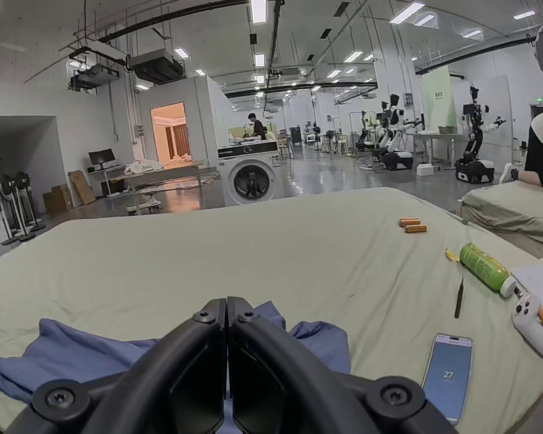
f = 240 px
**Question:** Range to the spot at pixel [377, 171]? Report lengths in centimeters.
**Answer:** The spot at pixel [377, 171] sits about 475.3 cm away.

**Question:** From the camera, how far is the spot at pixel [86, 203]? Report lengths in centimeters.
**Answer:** 453.7 cm, roughly.

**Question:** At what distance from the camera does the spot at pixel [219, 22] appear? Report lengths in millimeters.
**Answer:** It's about 6196 mm away.

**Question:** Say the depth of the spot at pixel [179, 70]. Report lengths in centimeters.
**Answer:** About 575.1 cm from the camera.

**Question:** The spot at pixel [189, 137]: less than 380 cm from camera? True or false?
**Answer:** false

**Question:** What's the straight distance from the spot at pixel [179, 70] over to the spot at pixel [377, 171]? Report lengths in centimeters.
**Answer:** 603.1 cm

